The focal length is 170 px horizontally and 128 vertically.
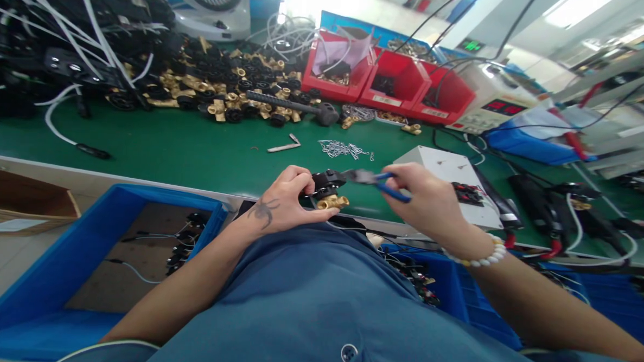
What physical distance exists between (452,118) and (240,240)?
2.272ft

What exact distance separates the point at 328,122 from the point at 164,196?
2.416 feet

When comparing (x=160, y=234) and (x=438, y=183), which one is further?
(x=160, y=234)

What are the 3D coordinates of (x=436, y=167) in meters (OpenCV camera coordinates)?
(0.210, -0.034, 0.353)

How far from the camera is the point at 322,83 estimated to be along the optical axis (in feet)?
1.448

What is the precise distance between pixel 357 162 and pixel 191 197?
0.678 meters

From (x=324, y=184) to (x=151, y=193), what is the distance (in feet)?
2.593

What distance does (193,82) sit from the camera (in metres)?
0.293

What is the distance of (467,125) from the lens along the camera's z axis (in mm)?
593

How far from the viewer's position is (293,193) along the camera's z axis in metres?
0.211

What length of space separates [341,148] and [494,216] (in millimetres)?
309

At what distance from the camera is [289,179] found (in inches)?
8.95

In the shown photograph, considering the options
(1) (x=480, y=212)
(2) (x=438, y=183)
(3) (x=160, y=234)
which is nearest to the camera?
(2) (x=438, y=183)

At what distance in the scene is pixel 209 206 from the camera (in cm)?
69.4

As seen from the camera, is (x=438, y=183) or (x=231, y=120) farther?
(x=231, y=120)

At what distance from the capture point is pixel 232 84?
1.233 feet

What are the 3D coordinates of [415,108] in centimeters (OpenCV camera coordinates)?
(25.7, -27.0, 52.6)

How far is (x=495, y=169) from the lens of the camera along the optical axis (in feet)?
1.815

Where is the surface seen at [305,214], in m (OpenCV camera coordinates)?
(-0.021, 0.055, 0.211)

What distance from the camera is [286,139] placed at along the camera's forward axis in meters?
0.371

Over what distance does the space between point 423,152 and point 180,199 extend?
2.762 ft

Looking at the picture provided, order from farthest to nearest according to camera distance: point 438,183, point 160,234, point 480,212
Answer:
point 160,234, point 480,212, point 438,183

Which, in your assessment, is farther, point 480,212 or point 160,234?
point 160,234
